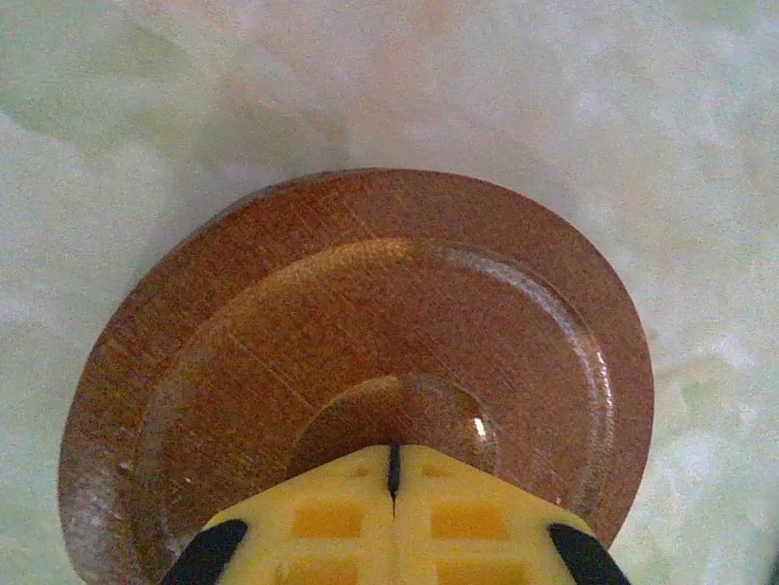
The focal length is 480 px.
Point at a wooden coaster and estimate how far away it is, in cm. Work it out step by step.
Location: (356, 310)
Edges: (77, 391), (645, 343)
Apparent span = sqrt((645 - 77)**2 + (391 - 343)**2) = 570 px
Real span ~ 10.2 cm
Distance from the camera = focal length * real span / apparent span = 480 * 10.2 / 570 = 8.6 cm
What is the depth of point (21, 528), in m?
0.08
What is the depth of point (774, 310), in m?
0.11
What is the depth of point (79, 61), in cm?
6.8
